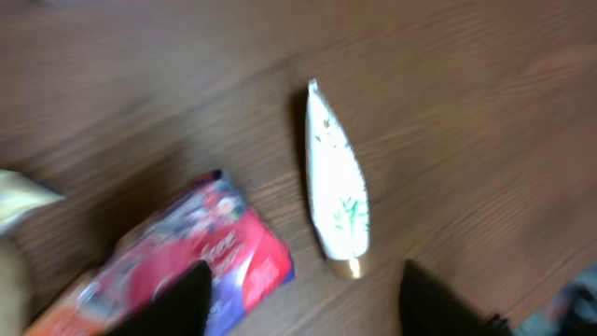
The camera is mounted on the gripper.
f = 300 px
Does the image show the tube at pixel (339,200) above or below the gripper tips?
The tube at pixel (339,200) appears above the gripper tips in the image.
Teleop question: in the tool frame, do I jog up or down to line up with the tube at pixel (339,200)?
The gripper should go down.
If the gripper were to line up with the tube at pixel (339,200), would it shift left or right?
The answer is right.
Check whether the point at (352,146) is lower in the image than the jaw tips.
No.
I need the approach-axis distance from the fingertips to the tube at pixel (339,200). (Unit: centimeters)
19.5 centimeters.
